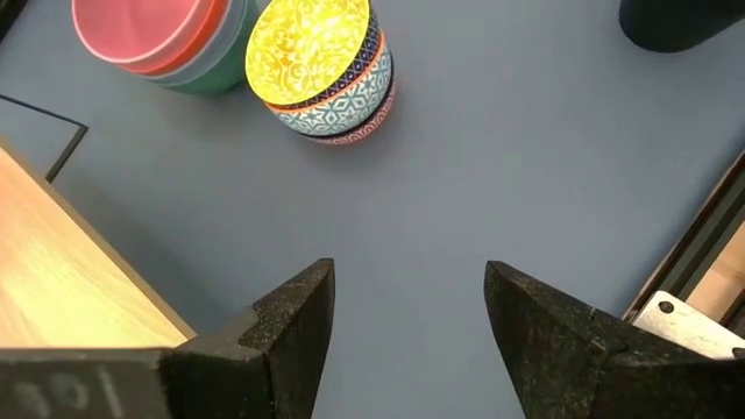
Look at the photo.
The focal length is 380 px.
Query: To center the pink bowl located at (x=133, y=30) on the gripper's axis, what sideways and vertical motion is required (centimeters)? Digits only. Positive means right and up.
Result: [-25.6, 9.3]
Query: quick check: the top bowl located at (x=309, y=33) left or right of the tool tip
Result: left
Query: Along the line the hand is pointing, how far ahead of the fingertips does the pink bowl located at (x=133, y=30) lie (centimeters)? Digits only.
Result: 31.8
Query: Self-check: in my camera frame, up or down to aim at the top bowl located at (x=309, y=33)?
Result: up
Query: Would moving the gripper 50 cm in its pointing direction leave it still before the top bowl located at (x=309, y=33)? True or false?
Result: false
